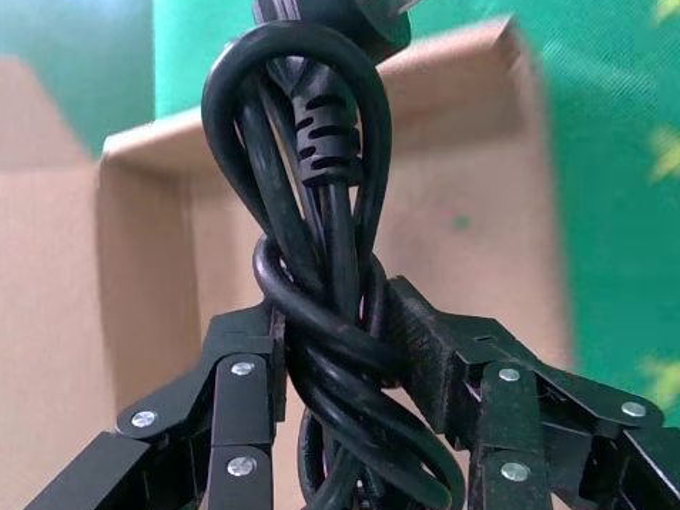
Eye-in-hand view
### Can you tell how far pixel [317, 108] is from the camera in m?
Pixel [317, 108] sits about 0.141 m away.

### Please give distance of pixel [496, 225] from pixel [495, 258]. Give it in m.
approx 0.011 m

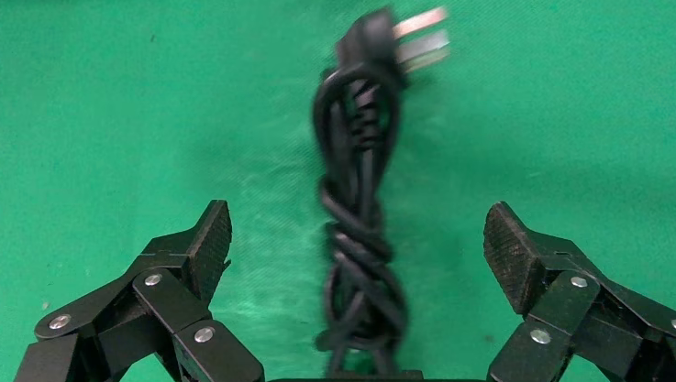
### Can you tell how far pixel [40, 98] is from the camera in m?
Pixel [40, 98] sits about 0.199 m away.

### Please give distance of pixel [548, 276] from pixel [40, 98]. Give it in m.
approx 0.238 m

